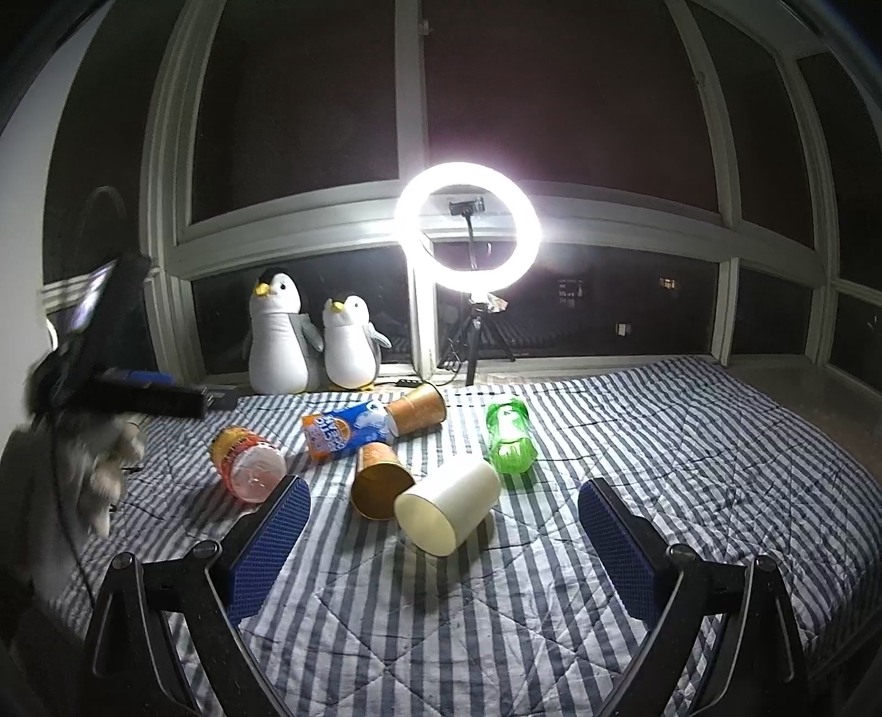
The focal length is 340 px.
**Question:** how wide the green bottle at (512, 451) is? Roughly is fine.
**Answer:** Somewhere near 5 centimetres.

**Question:** Need depth of the striped bedspread at (519, 623) from the camera. Roughly is fine.
**Answer:** Its depth is about 23 centimetres.

**Question:** Depth-wise, which is further back, the white cup at (448, 504) or the green bottle at (512, 451)?
**Answer:** That's the green bottle.

